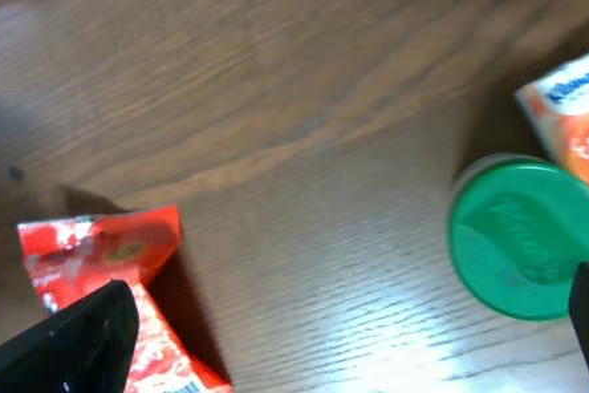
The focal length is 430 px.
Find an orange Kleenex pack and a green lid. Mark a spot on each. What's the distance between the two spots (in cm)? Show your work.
Orange Kleenex pack: at (587, 102), depth ≈ 21.4 cm
Green lid: at (529, 218), depth ≈ 17.0 cm
Offset in the image plane ≈ 7.0 cm
Depth offset = 21.4 − 17.0 = 4.4 cm
Distance = √(offset in the image plane² + depth offset²) = √(7.0² + 4.4²) = 8.3 cm
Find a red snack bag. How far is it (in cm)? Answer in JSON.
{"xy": [90, 248], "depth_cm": 29.8}
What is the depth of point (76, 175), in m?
0.335
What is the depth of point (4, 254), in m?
0.357
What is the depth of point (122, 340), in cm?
9.0
